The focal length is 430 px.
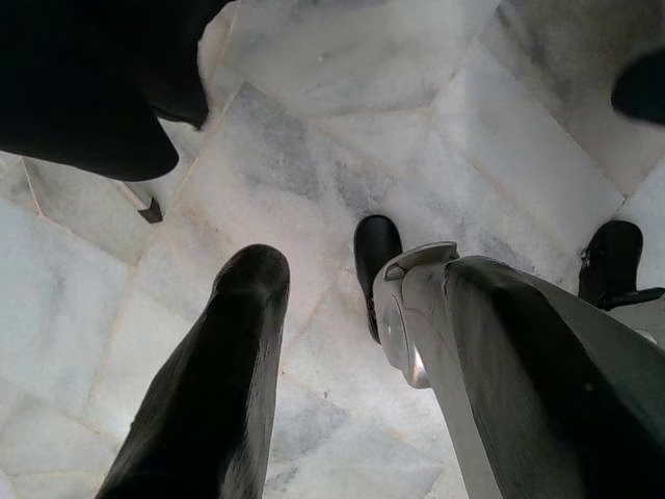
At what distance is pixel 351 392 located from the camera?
66.6cm

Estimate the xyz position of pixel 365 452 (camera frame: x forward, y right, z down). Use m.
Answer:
(0.680, 0.047, 0.327)

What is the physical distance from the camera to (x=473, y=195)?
0.62 meters

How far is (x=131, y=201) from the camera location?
0.64 metres

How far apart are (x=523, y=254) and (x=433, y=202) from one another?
0.506 ft

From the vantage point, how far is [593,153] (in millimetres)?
599

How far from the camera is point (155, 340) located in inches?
26.54

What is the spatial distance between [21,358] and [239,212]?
0.45 metres

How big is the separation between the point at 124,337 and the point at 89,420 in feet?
0.54

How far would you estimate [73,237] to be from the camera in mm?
656

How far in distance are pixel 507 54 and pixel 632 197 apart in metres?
0.27

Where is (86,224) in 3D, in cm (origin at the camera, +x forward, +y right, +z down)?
(65.1, -38.7, -4.1)

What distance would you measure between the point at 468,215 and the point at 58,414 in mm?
742

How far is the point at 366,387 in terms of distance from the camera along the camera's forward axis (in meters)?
0.66

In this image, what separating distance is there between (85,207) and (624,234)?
80.0 centimetres

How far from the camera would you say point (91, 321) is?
676 millimetres

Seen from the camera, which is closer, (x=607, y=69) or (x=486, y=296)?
(x=486, y=296)

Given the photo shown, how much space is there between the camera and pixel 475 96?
59.7 centimetres

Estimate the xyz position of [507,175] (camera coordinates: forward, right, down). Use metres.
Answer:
(0.610, 0.248, -0.109)

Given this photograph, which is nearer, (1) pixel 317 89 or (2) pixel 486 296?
(2) pixel 486 296

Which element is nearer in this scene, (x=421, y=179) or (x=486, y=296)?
(x=486, y=296)
